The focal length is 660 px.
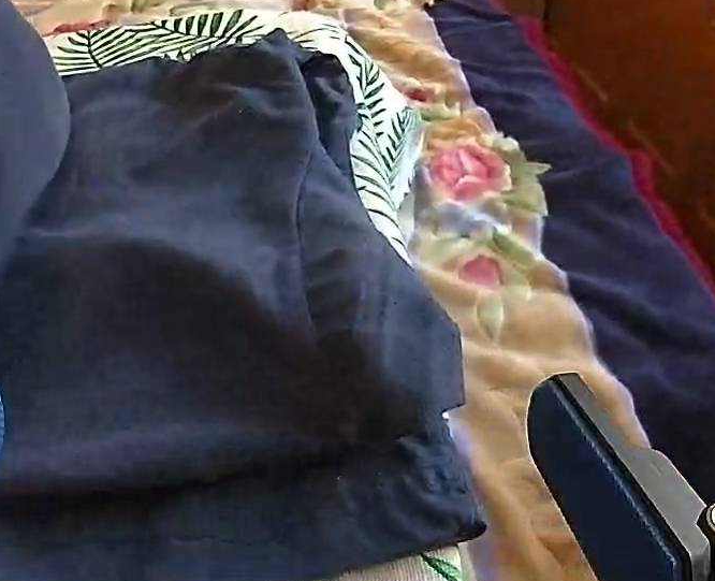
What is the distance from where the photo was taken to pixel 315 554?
19.3 cm

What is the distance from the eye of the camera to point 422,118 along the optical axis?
2.923 feet

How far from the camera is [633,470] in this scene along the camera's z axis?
8.6 centimetres

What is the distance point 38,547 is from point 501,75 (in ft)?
3.154

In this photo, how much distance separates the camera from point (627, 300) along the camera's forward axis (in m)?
0.614

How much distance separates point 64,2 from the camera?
123.8cm

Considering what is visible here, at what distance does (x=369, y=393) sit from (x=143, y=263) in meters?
0.094

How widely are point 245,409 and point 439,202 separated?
55.5 centimetres

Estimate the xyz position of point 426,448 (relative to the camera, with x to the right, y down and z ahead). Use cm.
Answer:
(2.4, 5.2, 21.6)

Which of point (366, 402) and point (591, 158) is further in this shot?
point (591, 158)

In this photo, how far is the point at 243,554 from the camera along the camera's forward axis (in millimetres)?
191

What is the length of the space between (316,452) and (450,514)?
4.7 cm

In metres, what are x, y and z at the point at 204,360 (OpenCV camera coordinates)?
(-0.051, 0.024, 0.219)

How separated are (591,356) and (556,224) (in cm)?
19.3

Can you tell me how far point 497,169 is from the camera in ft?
2.607

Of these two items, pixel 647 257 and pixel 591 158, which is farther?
pixel 591 158

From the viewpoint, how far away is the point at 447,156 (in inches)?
32.02

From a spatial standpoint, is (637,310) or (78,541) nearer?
(78,541)

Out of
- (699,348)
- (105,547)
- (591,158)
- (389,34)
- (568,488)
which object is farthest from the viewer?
(389,34)

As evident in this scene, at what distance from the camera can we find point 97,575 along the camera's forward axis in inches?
7.18

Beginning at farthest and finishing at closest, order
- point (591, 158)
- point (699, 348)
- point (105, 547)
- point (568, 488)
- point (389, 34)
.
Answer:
point (389, 34)
point (591, 158)
point (699, 348)
point (105, 547)
point (568, 488)

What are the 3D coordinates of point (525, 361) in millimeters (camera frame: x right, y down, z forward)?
(146, 63, 563)

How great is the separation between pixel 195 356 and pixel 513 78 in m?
0.886
